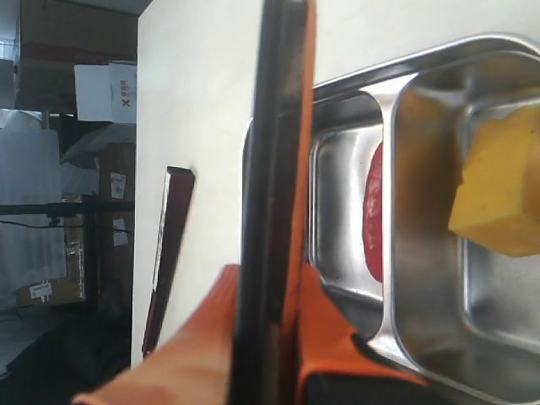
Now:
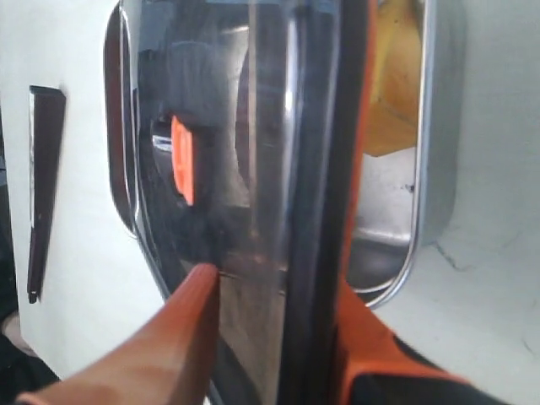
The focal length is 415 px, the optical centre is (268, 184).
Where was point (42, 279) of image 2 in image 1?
[157, 341]
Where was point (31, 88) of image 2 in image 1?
[168, 168]
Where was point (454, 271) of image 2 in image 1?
out of view
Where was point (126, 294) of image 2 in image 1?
hidden
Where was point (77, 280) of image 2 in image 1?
hidden
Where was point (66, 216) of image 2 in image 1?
[185, 283]
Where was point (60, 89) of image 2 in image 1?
[190, 170]
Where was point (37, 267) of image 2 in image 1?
[154, 328]
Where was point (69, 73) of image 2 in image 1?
[199, 157]
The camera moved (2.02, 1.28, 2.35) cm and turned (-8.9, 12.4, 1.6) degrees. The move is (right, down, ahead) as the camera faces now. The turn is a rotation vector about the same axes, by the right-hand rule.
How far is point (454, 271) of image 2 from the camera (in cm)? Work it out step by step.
In image 1: out of view, so can't triangulate
Depth ≈ 18.7 cm
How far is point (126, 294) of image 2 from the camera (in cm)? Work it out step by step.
In image 1: hidden, so can't triangulate
Depth ≈ 42.7 cm
